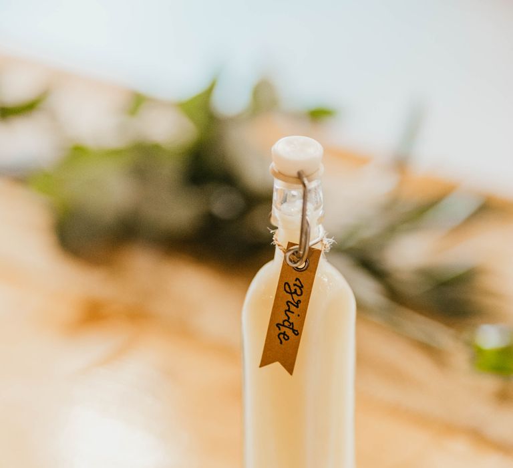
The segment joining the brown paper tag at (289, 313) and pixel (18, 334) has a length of 325 mm.
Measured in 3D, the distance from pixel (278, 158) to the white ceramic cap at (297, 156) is 9 mm.
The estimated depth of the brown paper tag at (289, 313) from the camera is 508 mm.
